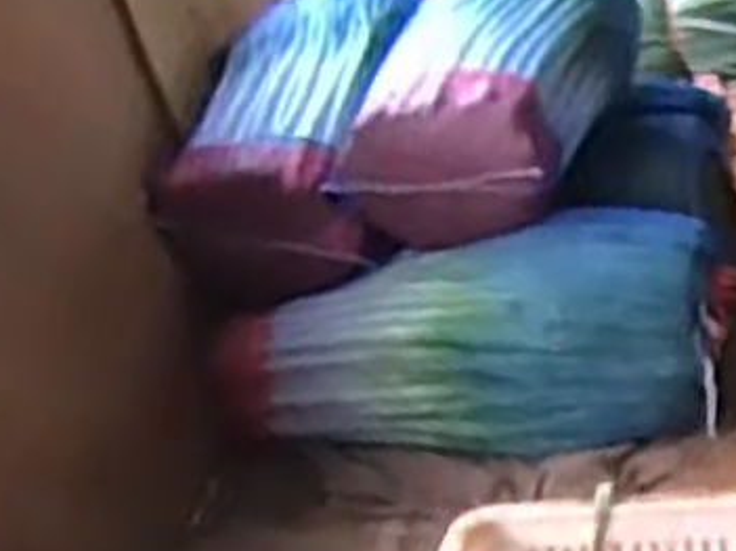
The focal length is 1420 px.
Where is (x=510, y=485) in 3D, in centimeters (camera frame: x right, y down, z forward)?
(16.8, 24.6, 167.1)

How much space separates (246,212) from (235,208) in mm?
13

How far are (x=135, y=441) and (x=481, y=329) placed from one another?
418mm

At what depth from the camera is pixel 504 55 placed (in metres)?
1.702

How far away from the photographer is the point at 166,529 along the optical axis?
1675 mm

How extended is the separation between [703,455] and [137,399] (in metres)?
0.668

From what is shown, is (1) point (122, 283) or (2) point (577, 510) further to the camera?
(1) point (122, 283)

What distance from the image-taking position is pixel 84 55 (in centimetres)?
178.5

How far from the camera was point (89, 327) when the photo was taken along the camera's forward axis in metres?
1.694

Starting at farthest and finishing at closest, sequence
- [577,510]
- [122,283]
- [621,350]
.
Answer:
[122,283]
[621,350]
[577,510]

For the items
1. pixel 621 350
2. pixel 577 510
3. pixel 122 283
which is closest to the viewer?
pixel 577 510

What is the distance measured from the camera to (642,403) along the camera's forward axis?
155.5 centimetres

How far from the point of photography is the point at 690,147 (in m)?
1.826

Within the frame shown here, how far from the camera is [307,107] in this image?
72.21 inches

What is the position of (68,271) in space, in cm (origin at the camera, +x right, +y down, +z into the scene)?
(-33.2, -0.6, 167.9)

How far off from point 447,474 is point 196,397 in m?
0.318

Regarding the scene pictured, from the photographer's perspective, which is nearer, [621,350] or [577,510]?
[577,510]

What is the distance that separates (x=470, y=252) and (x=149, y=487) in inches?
17.81

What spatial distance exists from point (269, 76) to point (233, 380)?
41.1 centimetres

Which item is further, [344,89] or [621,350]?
[344,89]

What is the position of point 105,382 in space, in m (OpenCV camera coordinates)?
(-0.295, 0.122, 1.708)

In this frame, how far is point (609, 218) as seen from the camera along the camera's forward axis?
167.4 cm

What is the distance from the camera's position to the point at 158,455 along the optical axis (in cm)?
172.2
